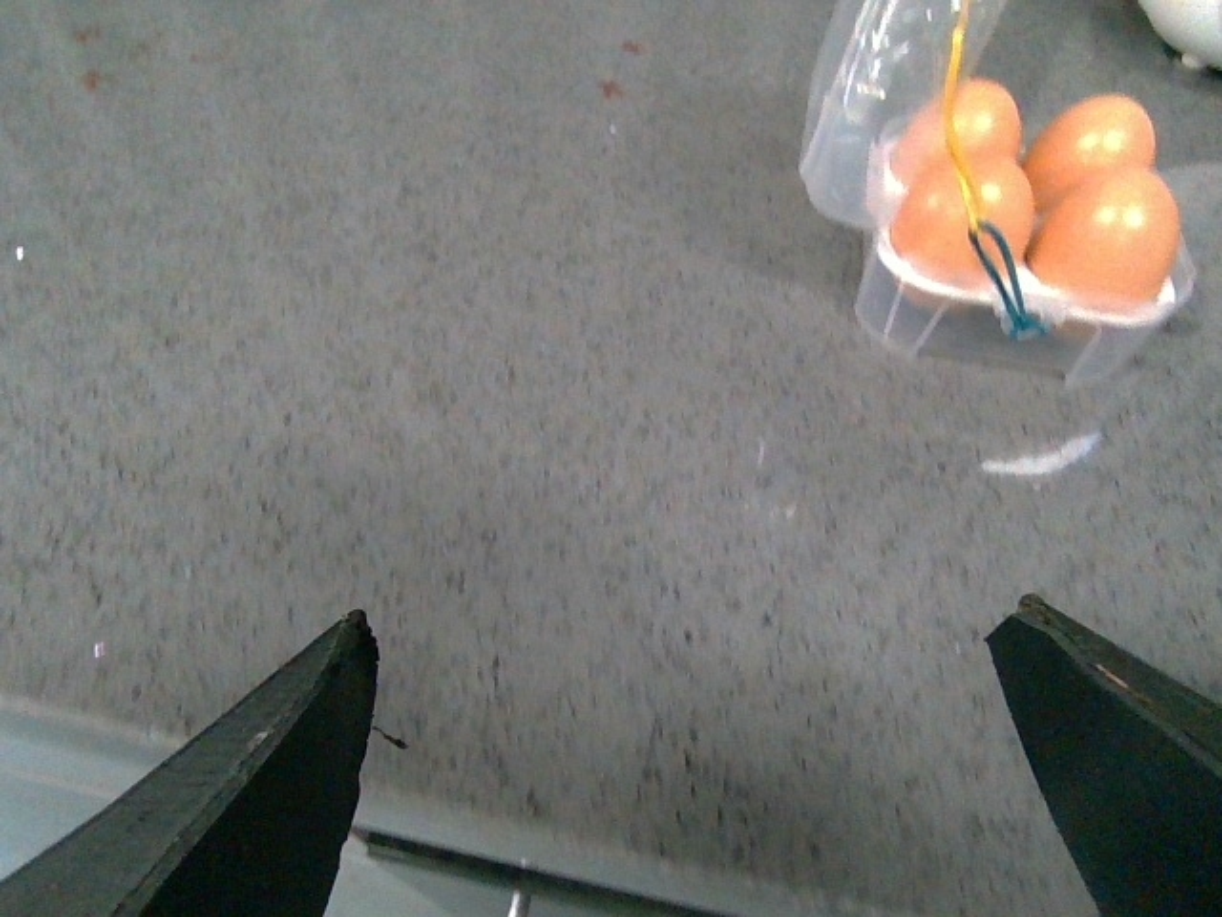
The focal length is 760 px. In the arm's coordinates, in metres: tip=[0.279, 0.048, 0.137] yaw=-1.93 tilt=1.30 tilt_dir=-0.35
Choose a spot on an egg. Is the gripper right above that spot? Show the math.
Egg: at (1104, 132)
Where the gripper would land: (639, 861)
Error right in the image ≈ 0.154 m
Error up in the image ≈ 0.200 m
Image right, in the arm's axes = (cos(yaw), sin(yaw)) = (cos(-1.93), sin(-1.93)) = (-0.352, -0.936)
Image up, in the arm's axes = (-sin(yaw), cos(yaw)) = (0.936, -0.352)
Move = error right × image right + error up × image up = 0.154 × (-0.352, -0.936) + 0.200 × (0.936, -0.352) = (0.133, -0.215) m
Goal = tip + move = (0.279, 0.048) + (0.133, -0.215) = (0.412, -0.167) m
Length of the move = √(0.133² + (-0.215)²) = 0.253 m
Lined up (within 0.02 m)? 0.253 ≥ 0.02, so no
